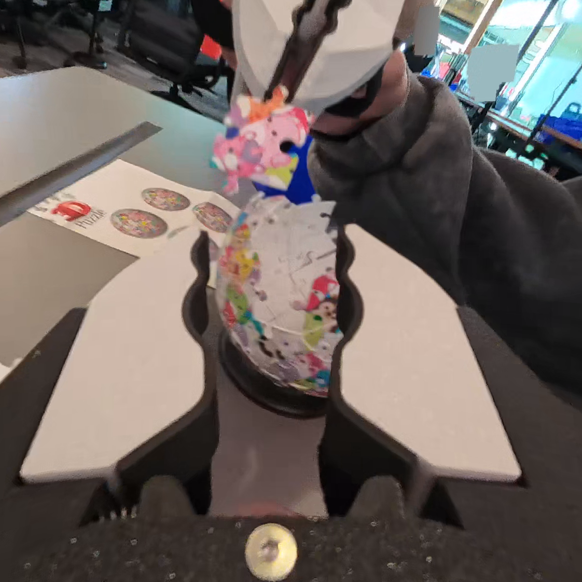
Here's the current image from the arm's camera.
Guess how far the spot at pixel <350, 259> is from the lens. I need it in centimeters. The camera is 11 centimeters from the spot at pixel <350, 259>.
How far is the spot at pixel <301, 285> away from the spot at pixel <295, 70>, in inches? Somewhere around 4 inches.
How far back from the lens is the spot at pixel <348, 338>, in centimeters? I'd estimate 9 centimeters.
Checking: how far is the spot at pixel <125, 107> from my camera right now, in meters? The spot at pixel <125, 107> sits about 0.56 meters away.
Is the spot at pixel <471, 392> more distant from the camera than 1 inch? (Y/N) Y
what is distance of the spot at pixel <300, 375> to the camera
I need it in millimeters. About 210 millimeters.
